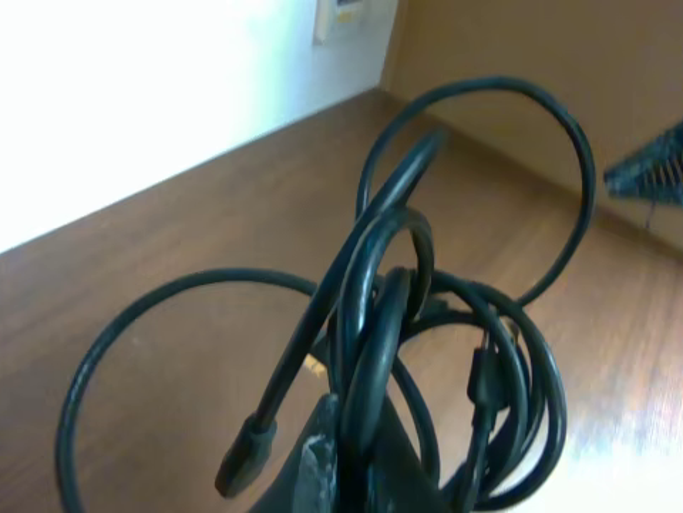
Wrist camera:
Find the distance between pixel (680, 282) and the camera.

About 69.6 cm.

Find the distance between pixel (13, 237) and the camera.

About 53.0 cm.

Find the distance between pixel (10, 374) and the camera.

About 43.8 cm.

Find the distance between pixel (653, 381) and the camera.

About 55.1 cm.

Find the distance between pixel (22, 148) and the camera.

About 48.4 cm.

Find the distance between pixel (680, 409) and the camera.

About 52.7 cm.

